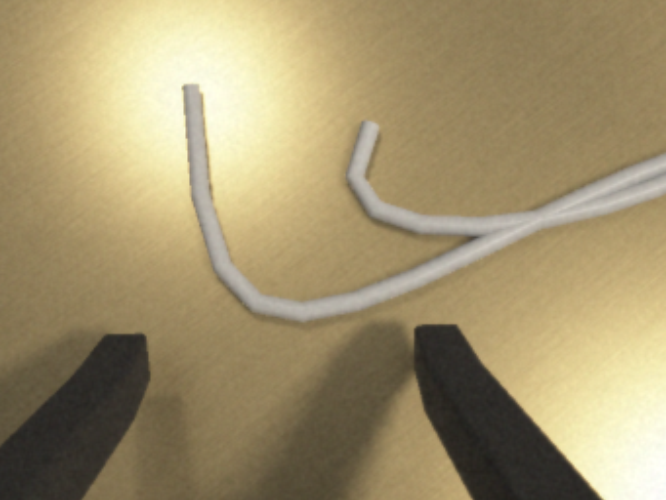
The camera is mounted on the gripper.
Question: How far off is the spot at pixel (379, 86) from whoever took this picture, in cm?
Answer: 21.3 centimetres.

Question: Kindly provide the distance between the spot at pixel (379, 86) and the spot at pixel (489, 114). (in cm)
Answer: 2.9 centimetres.

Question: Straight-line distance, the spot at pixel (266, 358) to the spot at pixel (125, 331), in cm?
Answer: 3.4 centimetres.

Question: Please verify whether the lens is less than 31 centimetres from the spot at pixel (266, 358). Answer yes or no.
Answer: Yes.

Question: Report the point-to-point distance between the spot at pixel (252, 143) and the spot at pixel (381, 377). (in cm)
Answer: 6.6 centimetres.

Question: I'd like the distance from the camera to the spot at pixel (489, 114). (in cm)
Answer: 21.0 centimetres.

